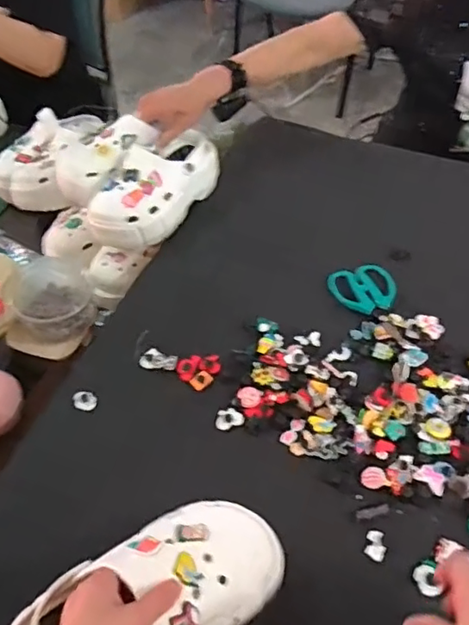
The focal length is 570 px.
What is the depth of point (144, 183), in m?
0.849
